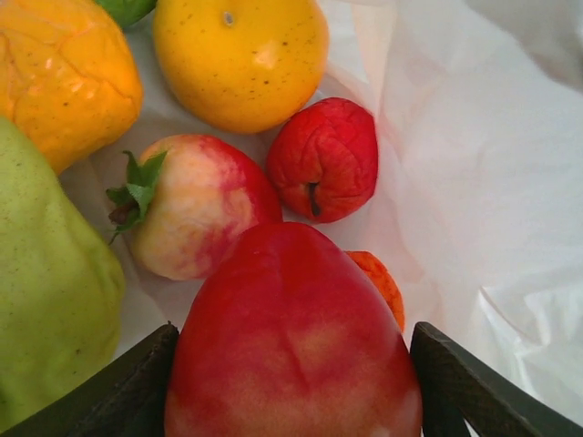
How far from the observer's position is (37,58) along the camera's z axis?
0.346 ft

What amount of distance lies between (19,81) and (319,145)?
110mm

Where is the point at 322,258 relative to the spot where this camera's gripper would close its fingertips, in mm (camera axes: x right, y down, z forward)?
(8, -23, 2)

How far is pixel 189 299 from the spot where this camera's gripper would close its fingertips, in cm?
8.3

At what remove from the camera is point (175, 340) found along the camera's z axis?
0.092 m

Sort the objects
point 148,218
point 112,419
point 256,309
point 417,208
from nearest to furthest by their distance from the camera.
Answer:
1. point 112,419
2. point 256,309
3. point 148,218
4. point 417,208

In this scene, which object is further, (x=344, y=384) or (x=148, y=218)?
(x=148, y=218)

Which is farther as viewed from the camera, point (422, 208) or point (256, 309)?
point (422, 208)

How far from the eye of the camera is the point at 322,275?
0.092m

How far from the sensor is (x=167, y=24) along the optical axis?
0.144 meters

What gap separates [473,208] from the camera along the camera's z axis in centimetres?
27.0

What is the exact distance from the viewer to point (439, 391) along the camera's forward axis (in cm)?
7.9

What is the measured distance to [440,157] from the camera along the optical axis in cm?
26.4

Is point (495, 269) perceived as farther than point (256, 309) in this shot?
Yes

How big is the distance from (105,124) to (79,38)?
27mm

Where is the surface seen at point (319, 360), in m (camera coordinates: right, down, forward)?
(0.006, 0.031, 0.078)

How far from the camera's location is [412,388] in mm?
82

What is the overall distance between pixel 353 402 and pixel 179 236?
87mm

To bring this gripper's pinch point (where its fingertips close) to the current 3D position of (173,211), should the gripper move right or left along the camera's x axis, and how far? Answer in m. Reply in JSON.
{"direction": "left", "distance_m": 0.045}

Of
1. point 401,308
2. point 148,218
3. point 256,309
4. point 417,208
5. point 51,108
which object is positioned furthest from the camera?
point 417,208

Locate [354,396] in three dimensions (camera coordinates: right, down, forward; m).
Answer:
(0.014, 0.038, 0.076)

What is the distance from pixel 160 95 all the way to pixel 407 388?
0.171 metres

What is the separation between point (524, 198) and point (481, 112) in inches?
3.09

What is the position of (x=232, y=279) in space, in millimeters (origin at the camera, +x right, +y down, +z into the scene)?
(-15, 15, 92)

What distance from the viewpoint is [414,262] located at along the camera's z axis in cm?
23.4

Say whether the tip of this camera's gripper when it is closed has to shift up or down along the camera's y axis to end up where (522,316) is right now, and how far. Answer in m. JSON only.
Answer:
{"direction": "down", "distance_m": 0.038}

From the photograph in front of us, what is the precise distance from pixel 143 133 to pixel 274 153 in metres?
0.064
